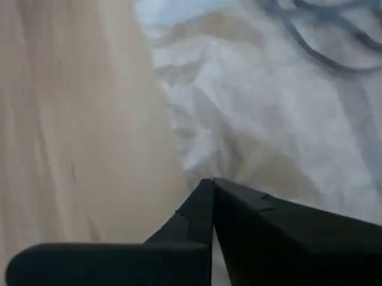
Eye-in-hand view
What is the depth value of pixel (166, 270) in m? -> 0.035 m
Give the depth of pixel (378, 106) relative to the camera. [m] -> 0.103 m
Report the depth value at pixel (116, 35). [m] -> 0.122 m
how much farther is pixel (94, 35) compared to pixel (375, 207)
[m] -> 0.025 m
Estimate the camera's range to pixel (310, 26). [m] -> 0.111 m
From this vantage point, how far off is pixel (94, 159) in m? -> 0.116 m
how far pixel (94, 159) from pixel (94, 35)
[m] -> 0.060 m
